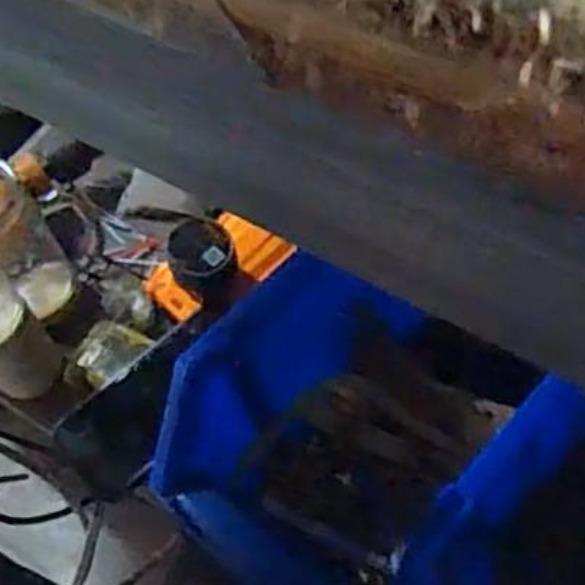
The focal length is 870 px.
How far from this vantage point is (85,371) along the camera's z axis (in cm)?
70.2

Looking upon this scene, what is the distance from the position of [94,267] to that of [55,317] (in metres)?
0.05

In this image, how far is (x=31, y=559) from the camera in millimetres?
885

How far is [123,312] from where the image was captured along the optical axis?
2.483ft

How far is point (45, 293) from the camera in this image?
2.397 ft

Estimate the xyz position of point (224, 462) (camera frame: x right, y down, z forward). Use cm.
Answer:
(-4.6, 11.7, 59.2)

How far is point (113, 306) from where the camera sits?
75.4 cm

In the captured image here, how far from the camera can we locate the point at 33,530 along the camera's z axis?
887mm

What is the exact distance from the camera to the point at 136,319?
0.76m

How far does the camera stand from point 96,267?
0.75m

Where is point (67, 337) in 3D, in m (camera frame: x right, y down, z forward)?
(-0.194, 0.039, 0.749)

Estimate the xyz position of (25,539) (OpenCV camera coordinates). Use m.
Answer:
(-0.276, 0.255, 0.892)

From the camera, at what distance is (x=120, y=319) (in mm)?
755
